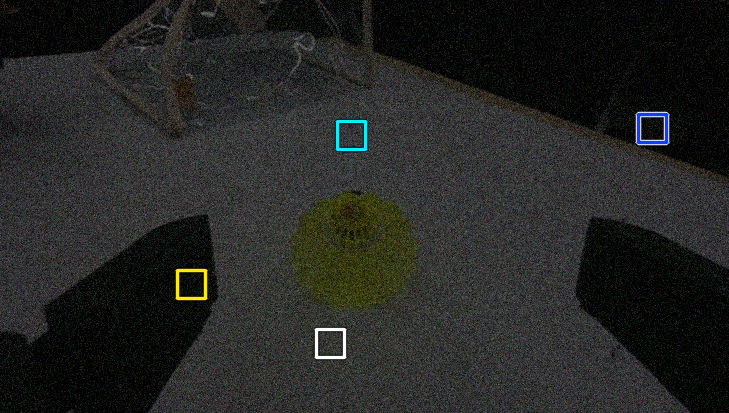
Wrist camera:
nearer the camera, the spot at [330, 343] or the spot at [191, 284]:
the spot at [191, 284]
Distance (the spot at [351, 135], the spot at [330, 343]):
22.5 cm
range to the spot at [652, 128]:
136.8 cm
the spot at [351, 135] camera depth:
36.2 cm
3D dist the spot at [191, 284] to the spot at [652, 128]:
172.4 cm
